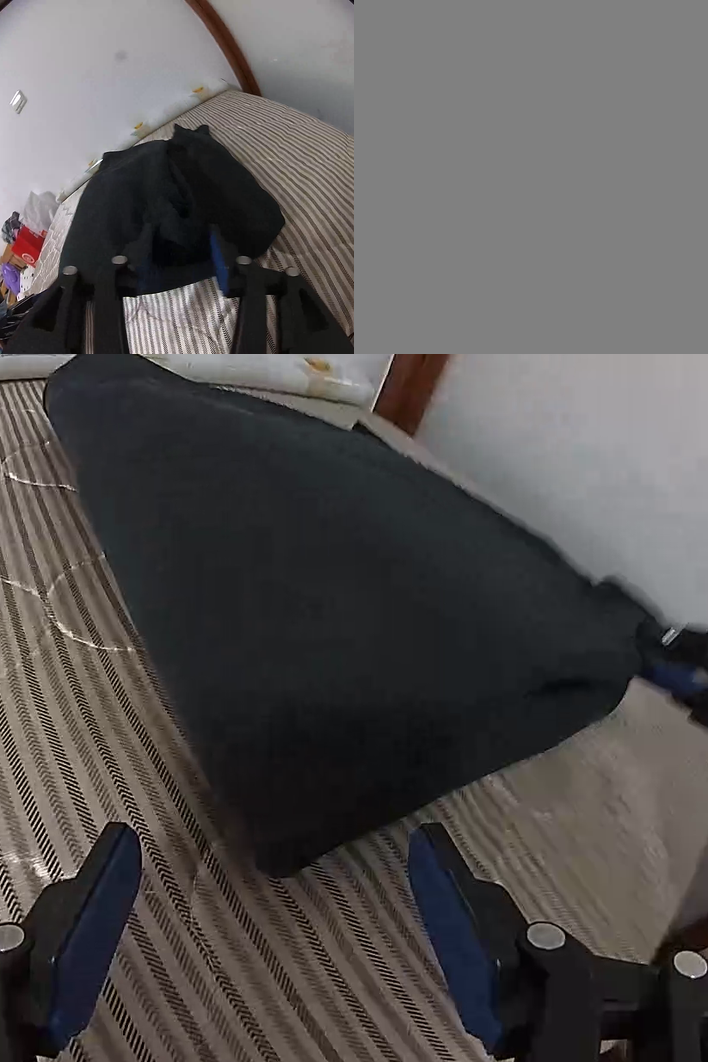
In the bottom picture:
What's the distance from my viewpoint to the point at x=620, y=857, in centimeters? 22.5 centimeters, roughly.
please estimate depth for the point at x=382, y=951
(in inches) The depth is 5.9 inches.
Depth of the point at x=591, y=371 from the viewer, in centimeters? Maybe 51.7 centimeters.
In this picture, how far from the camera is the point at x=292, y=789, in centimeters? Maybe 16.3 centimeters.
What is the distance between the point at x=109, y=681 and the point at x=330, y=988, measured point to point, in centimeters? approx 12.8 centimeters
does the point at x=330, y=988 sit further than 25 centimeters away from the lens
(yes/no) No.
